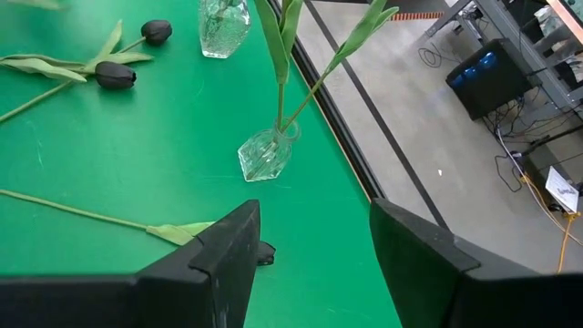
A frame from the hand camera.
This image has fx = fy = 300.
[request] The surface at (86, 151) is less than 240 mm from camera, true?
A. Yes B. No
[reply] B
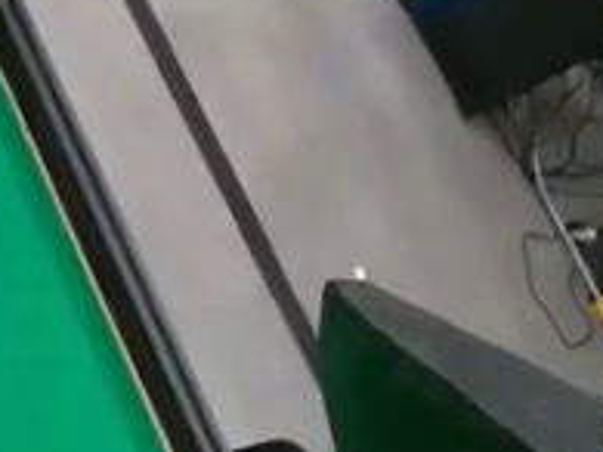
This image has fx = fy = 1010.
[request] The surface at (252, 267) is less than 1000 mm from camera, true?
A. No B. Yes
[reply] A
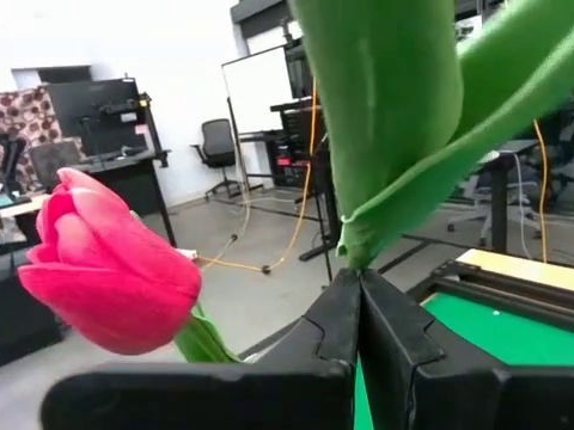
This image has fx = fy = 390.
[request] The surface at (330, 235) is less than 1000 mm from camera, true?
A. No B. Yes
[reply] A
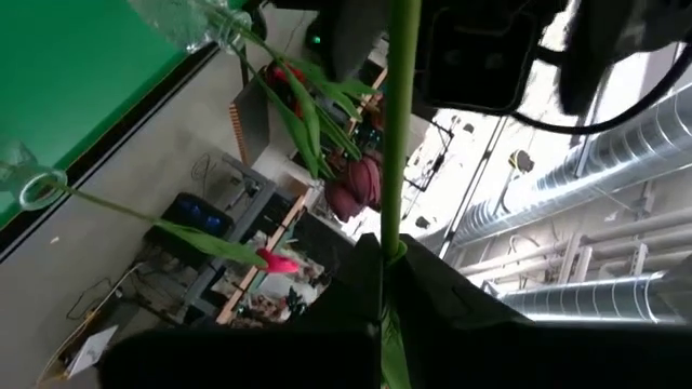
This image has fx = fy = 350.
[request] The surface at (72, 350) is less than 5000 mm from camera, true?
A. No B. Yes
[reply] B
